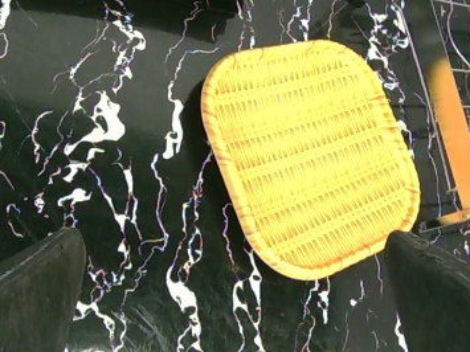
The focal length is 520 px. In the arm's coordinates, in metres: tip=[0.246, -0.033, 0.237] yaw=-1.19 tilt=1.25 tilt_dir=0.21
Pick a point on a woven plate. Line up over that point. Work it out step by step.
Woven plate: at (318, 172)
Where the gripper would land: (79, 303)
Error right in the picture ≈ 0.191 m
Error up in the picture ≈ 0.124 m
Picture right, in the arm's axes = (cos(yaw), sin(yaw)) = (cos(-1.19), sin(-1.19)) = (0.372, -0.928)
Picture up, in the arm's axes = (-sin(yaw), cos(yaw)) = (0.928, 0.372)
Move = error right * picture right + error up * picture up = 0.191 * (0.372, -0.928) + 0.124 * (0.928, 0.372) = (0.186, -0.131) m
New position = tip + move = (0.246, -0.033) + (0.186, -0.131) = (0.432, -0.164) m
Length of the move = sqrt(0.186^2 + (-0.131)^2) = 0.228 m
Lined up already (within 0.02 m)? 0.228 >= 0.02, so no
